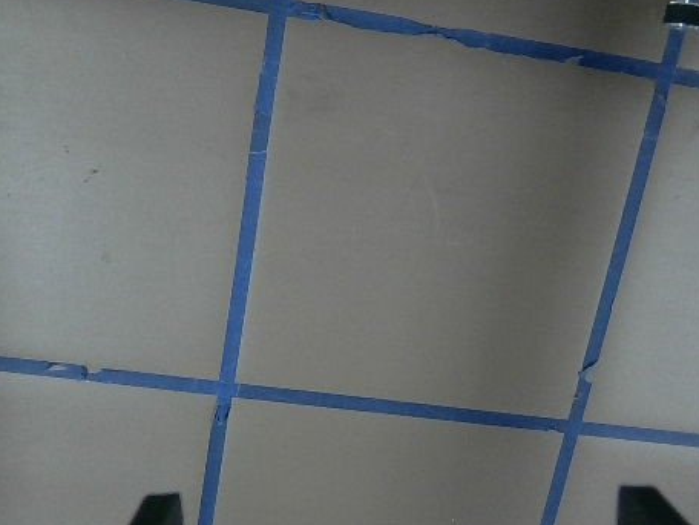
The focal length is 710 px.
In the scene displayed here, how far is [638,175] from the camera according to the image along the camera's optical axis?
0.451m

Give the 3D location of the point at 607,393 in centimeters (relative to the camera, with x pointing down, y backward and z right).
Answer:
(9.0, -49.2, 17.8)

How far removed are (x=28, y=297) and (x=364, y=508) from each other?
26.5 cm

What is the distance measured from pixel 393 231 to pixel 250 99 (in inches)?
4.68

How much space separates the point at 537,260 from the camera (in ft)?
1.511

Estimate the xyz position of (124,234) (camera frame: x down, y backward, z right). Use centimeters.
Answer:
(-1.7, -43.2, -13.7)

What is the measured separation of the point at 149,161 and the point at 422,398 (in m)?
0.234

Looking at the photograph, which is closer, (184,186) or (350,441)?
(184,186)

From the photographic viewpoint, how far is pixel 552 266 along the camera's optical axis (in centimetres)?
46.3

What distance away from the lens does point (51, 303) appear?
440 millimetres

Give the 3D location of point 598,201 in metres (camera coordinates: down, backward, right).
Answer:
(-0.039, -0.453, 0.159)

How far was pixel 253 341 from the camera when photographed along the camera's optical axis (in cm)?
45.9

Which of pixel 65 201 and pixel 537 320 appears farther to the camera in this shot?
pixel 537 320

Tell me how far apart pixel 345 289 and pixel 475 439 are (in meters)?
0.144

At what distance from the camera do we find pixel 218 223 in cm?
43.5

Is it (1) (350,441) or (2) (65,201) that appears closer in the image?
(2) (65,201)

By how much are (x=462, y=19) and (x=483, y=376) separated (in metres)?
0.231

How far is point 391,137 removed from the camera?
1.411 ft

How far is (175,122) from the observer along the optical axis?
0.416 metres

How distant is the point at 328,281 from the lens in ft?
1.484

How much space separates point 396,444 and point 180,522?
1.176ft
